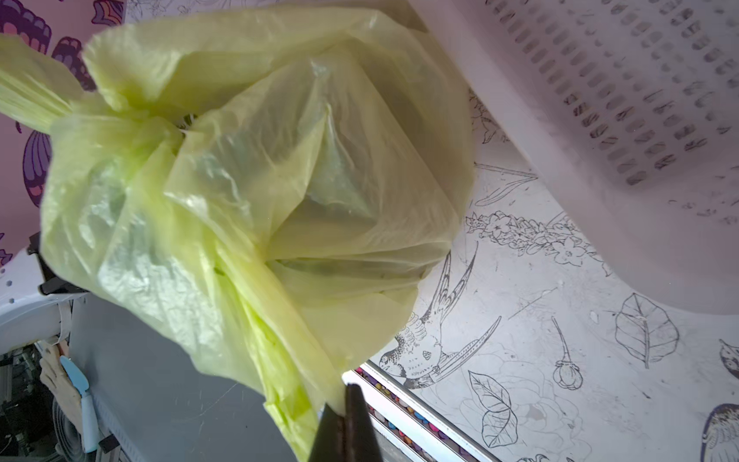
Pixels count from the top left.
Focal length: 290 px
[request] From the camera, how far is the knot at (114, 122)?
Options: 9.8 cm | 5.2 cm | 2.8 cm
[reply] 9.8 cm
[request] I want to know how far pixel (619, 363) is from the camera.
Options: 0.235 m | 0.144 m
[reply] 0.235 m
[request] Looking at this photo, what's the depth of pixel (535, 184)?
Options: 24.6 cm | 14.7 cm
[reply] 24.6 cm
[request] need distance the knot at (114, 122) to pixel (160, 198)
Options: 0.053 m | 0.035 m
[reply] 0.035 m
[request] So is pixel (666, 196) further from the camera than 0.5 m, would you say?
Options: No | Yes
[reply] No
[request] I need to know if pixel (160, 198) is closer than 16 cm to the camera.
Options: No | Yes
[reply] Yes
